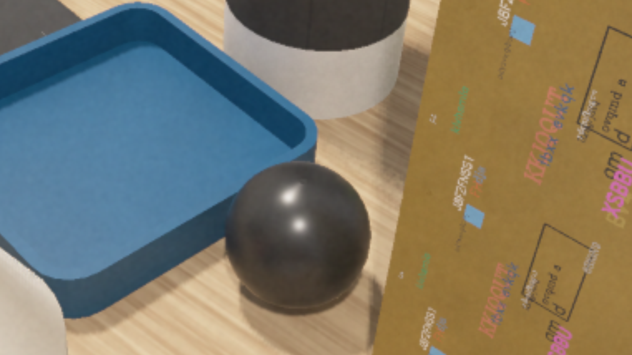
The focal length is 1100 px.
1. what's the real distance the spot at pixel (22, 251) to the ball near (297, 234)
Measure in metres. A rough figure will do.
0.11
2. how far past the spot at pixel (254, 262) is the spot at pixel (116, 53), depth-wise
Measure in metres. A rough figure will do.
0.14
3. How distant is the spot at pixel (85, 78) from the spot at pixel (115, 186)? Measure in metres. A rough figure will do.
0.08
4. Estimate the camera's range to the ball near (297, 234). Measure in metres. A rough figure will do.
0.40
